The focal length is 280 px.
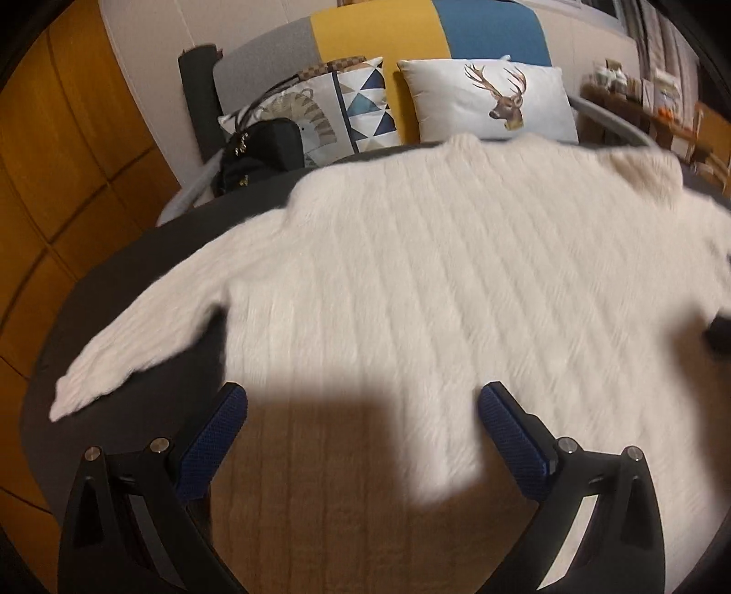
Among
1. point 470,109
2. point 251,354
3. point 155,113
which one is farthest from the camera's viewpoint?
point 155,113

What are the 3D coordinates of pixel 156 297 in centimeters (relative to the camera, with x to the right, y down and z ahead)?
(-19.0, -0.7, 21.2)

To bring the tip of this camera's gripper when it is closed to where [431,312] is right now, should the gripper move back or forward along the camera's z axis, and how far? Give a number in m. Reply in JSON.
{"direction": "forward", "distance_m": 0.023}

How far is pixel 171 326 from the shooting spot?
183 millimetres

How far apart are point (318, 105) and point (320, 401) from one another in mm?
717

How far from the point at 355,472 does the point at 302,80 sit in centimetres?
86.1

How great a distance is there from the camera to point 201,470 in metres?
0.07

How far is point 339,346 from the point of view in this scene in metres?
0.15

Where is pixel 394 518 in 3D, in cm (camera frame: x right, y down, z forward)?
(1.5, 9.4, 9.6)

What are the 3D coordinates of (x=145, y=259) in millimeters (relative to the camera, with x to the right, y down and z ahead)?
(-300, -63, 303)

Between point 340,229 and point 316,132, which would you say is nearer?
point 340,229

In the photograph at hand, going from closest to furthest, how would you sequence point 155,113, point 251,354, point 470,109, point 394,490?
point 394,490, point 251,354, point 470,109, point 155,113

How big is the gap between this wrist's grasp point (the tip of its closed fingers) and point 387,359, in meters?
0.02

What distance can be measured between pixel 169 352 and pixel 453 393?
0.19 metres

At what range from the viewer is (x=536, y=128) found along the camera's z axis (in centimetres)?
53.1

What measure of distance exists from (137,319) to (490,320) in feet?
0.95

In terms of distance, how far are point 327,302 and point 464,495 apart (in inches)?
5.12

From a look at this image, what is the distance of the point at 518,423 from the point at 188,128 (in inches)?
57.29

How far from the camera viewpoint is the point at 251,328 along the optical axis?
0.16 meters

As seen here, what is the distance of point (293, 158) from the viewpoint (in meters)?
0.58

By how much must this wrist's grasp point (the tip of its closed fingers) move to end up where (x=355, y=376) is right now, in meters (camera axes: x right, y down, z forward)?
(-0.002, 0.002, 0.010)

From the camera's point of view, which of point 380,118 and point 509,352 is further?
point 380,118

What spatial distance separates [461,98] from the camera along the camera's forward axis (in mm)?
536

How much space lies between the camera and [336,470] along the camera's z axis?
0.376 feet

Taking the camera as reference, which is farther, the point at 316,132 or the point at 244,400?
the point at 316,132

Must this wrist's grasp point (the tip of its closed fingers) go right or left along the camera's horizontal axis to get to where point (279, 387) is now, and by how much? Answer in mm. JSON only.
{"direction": "left", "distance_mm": 43}

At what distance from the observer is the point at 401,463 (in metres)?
0.11
